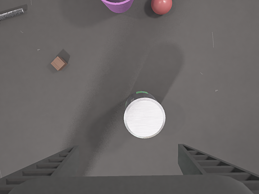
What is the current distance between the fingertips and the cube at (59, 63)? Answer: About 0.354 m
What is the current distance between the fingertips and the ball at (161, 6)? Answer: About 0.351 m
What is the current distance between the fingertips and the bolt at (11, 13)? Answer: About 0.431 m
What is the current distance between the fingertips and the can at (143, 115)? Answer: About 0.219 m
